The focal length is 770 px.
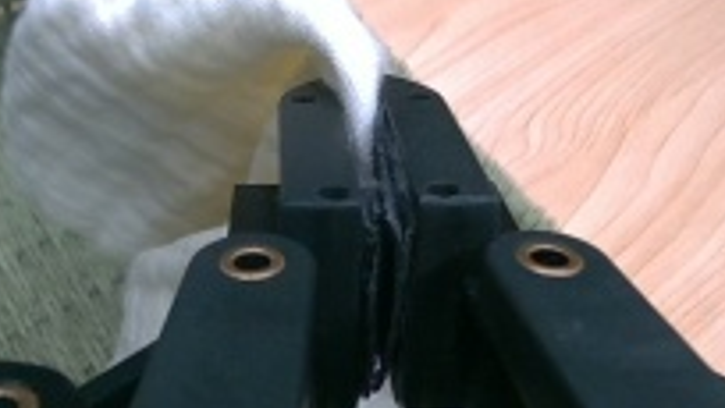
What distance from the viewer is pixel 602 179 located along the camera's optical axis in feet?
1.122

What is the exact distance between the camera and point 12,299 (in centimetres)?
25.9

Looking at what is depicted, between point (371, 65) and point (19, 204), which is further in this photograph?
point (19, 204)

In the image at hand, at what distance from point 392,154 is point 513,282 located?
2.8 centimetres

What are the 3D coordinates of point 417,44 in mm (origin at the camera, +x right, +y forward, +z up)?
(26, 366, 76)

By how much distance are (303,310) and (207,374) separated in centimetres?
1.1

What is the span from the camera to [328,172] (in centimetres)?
8.8

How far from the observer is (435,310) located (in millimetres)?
87

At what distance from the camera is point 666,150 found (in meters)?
0.357

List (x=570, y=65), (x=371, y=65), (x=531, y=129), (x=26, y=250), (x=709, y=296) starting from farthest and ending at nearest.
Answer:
(x=570, y=65)
(x=531, y=129)
(x=709, y=296)
(x=26, y=250)
(x=371, y=65)

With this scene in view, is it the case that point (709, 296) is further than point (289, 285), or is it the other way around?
point (709, 296)

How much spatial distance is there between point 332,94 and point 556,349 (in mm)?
55

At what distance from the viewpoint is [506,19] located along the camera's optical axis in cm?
38.6

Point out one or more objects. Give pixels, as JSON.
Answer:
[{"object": "white cloth", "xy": [168, 83]}]

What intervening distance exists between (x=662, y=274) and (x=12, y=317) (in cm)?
24.7

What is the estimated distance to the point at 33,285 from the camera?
26.2 centimetres

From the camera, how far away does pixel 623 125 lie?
0.361 meters

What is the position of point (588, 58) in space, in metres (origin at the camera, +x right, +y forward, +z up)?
(0.109, 0.382, 0.071)
